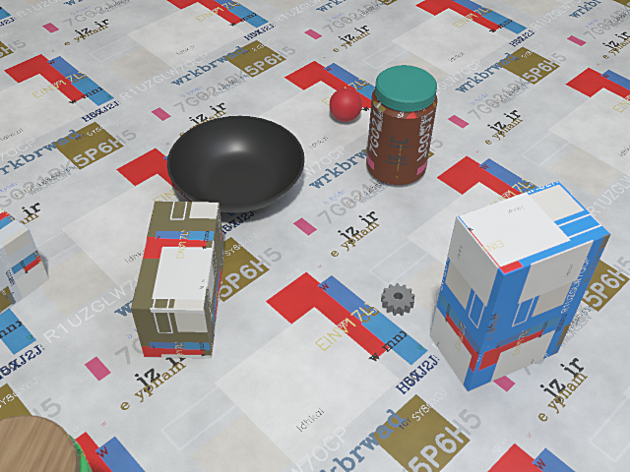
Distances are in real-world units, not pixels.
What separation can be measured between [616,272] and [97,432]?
1.697 feet

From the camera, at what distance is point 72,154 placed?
2.863 ft

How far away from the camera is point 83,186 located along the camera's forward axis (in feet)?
2.75

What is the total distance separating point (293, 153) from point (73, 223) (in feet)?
0.81

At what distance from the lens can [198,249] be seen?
0.68 metres

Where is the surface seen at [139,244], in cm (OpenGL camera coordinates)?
(-18.0, -0.9, -78.3)

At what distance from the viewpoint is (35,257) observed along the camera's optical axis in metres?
0.72

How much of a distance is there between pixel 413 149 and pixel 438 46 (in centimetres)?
28.6

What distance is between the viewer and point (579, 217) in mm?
590

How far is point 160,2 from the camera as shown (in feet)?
3.59

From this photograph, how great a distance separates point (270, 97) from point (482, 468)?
52.3cm

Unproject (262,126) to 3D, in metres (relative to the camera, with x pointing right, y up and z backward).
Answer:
(-0.060, 0.124, -0.863)

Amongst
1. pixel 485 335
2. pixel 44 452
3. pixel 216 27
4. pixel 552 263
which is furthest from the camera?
pixel 216 27

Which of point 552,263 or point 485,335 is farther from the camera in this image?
point 485,335

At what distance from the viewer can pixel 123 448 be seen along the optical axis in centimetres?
63.1

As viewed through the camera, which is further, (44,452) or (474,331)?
(474,331)

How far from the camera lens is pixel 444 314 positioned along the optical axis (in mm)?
665

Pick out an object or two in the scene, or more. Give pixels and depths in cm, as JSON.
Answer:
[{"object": "box", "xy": [179, 280], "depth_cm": 65.6}, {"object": "ball", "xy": [346, 104], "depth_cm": 89.0}]
